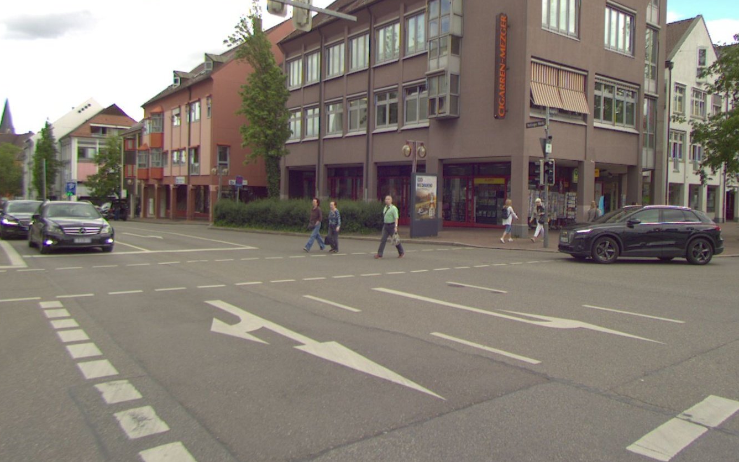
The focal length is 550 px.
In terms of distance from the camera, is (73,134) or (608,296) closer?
(608,296)

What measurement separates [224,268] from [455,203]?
1920 cm

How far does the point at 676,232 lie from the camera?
14.9m

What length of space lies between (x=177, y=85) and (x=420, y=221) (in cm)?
3751

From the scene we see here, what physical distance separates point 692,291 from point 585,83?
1679 centimetres

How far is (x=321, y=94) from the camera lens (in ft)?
113

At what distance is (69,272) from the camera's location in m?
11.1

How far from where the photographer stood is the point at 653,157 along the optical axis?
94.7 ft

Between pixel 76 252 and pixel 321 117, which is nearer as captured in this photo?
pixel 76 252

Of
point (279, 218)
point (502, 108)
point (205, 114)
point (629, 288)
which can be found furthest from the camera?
point (205, 114)

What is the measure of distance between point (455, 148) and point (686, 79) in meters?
25.4

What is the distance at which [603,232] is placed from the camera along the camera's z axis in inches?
590

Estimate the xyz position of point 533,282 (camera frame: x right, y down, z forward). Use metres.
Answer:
(3.16, 0.96, 10.59)

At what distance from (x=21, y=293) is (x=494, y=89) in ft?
62.7

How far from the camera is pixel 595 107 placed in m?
24.5

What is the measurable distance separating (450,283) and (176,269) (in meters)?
5.86

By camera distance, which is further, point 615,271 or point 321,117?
point 321,117

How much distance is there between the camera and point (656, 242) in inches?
591

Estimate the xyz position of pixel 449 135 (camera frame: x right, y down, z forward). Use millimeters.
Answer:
(3711, -4310, 25307)

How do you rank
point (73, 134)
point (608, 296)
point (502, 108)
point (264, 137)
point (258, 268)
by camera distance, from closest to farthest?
point (608, 296), point (258, 268), point (502, 108), point (264, 137), point (73, 134)

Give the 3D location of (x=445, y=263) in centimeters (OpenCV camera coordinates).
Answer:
(191, 78, 1373)

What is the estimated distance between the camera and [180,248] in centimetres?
1674

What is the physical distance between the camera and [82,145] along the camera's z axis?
7951 centimetres
